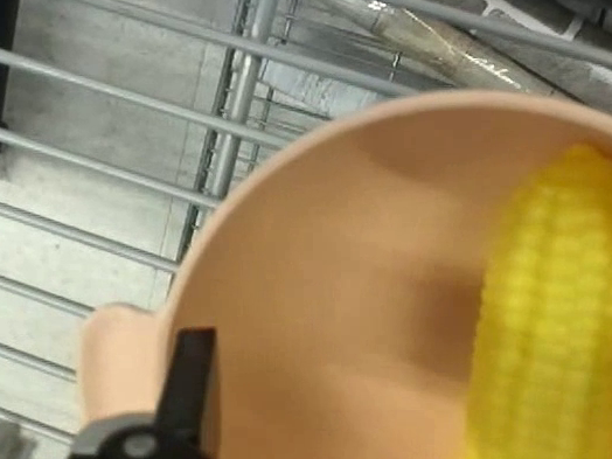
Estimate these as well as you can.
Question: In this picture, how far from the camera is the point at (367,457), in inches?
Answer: 8.0in

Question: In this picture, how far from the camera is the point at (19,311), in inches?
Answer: 41.5in

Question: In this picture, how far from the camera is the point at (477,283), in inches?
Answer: 7.7in

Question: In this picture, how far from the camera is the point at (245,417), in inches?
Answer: 7.6in

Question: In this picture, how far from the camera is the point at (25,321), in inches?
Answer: 41.6in

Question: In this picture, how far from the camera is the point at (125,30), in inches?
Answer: 36.0in

